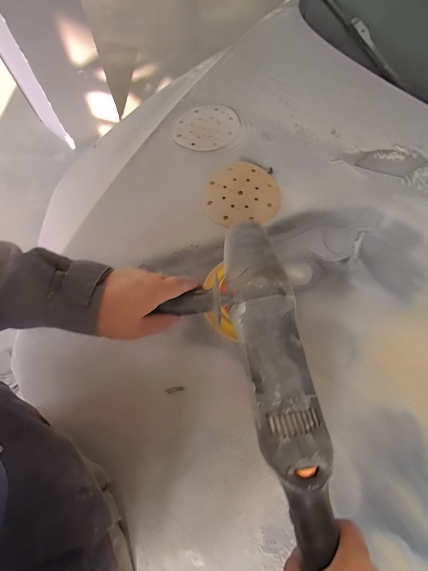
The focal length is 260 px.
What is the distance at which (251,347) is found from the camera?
0.900 feet

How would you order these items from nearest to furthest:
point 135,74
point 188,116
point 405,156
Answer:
1. point 405,156
2. point 188,116
3. point 135,74

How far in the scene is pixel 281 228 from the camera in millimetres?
454

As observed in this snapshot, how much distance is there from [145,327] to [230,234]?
154mm

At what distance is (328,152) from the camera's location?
51.3 centimetres

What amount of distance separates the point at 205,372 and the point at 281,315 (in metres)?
0.167

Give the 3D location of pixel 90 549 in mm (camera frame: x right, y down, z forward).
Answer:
(-110, 235, 232)

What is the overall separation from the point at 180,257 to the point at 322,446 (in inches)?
13.42

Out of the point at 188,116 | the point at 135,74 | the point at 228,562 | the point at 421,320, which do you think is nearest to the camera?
the point at 228,562

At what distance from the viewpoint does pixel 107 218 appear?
0.534m

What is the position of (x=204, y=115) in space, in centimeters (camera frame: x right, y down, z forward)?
(-2.1, -37.5, 57.4)

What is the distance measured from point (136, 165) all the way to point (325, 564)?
2.044ft

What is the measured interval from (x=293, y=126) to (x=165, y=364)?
53.5 cm

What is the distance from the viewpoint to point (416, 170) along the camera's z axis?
48.9 centimetres

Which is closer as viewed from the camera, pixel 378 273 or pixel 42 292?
pixel 42 292

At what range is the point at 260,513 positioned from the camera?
1.096 ft

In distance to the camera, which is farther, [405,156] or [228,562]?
[405,156]

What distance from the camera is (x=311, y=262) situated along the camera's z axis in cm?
43.0

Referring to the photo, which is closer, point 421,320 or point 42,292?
point 42,292

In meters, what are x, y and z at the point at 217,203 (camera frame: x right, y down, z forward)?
(0.006, -0.151, 0.480)

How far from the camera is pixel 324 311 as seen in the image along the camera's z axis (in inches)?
15.82

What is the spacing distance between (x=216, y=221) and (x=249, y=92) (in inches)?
15.36

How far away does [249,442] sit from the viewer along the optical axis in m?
0.354
